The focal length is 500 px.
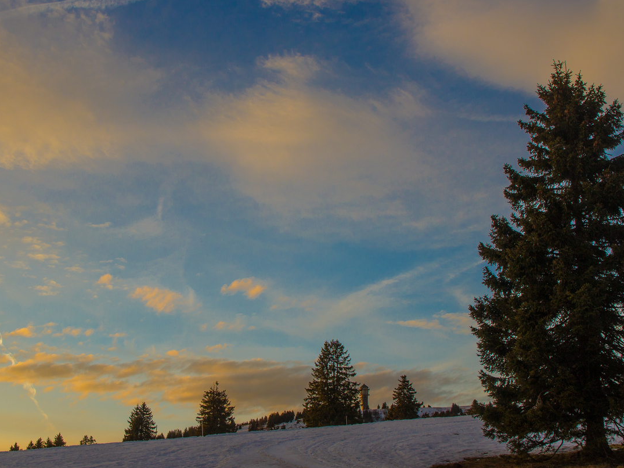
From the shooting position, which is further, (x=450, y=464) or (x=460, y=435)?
(x=460, y=435)

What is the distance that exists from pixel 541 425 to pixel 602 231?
6669 millimetres

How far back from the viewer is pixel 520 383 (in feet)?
54.0

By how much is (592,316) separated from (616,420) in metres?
3.61

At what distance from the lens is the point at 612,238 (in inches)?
699

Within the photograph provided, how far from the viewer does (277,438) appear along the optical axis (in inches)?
1004

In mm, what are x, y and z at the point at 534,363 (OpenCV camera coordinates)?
(6734, 3993, 16330)

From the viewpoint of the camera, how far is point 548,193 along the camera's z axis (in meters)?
18.0

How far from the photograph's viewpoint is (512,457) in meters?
19.0

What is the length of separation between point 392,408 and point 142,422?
3557 centimetres

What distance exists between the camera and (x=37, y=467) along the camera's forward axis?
53.5ft

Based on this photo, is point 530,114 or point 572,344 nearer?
point 572,344

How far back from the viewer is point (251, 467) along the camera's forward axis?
16785 mm

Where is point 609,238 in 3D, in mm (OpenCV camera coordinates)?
(9744, 146, 17799)

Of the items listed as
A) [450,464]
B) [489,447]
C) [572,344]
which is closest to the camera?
[572,344]

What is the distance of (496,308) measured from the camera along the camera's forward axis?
18115 millimetres

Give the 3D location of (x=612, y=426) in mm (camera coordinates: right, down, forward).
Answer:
(12807, 8324, 23393)

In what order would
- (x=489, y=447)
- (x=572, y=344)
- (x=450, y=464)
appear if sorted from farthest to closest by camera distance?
(x=489, y=447) > (x=450, y=464) > (x=572, y=344)

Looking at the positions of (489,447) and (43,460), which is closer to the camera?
(43,460)

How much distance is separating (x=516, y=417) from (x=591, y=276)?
4.95m

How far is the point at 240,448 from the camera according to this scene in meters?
21.6

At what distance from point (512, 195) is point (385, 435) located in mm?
14557

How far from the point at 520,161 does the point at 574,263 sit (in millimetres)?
4606
